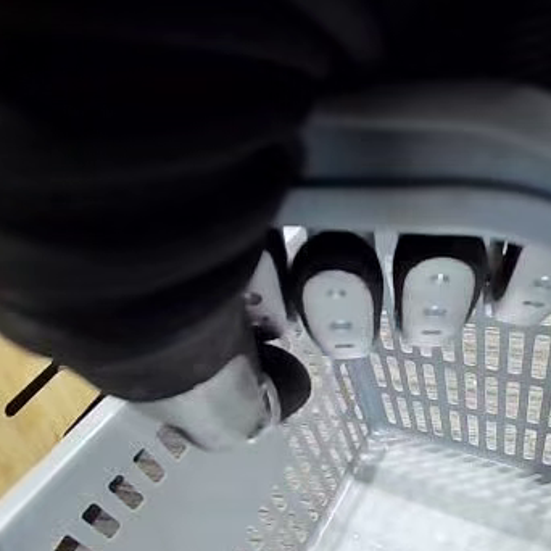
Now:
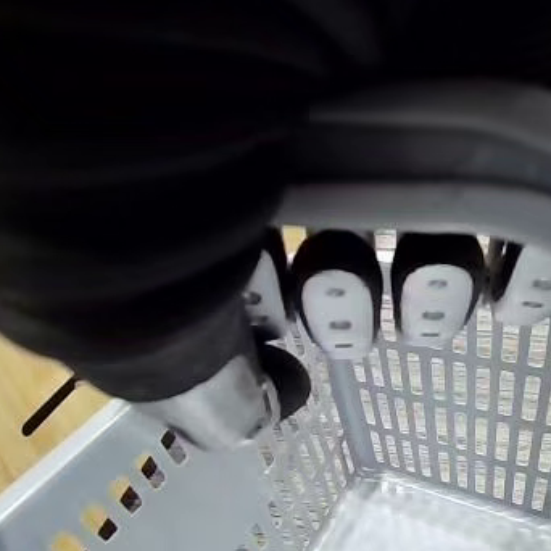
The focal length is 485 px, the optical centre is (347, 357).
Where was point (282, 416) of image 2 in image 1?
on the gripper
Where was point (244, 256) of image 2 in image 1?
on the gripper
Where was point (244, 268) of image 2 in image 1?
on the gripper
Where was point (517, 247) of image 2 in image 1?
on the gripper
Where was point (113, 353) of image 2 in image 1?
on the gripper
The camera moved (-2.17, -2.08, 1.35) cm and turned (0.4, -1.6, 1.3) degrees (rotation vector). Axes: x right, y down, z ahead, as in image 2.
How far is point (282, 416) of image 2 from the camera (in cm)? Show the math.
In image 1: it moves with the camera, so can't triangulate
Estimated depth ≈ 11.7 cm
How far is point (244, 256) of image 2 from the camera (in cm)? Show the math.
In image 1: it moves with the camera, so can't triangulate
Estimated depth ≈ 6.5 cm
